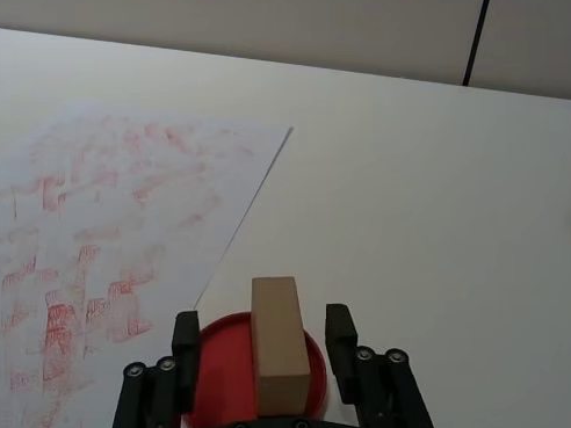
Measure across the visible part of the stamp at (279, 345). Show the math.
Actual size ≈ 1.8 cm
Edge pixels: (253, 348), (305, 343)
Size in pixels = √((305 - 253)² + (348 - 343)²) = 52 px
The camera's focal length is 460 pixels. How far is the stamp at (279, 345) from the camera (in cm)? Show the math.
Depth = focal length · actual size / size in pixels = 460 · 1.8 / 52 = 15.9 cm
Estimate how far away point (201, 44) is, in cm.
47.6
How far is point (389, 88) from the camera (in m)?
0.388
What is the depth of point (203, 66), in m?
0.450
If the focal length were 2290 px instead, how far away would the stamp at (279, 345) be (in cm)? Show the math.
Depth = focal length · actual size / size in pixels = 2290 · 1.8 / 52 = 79.3 cm
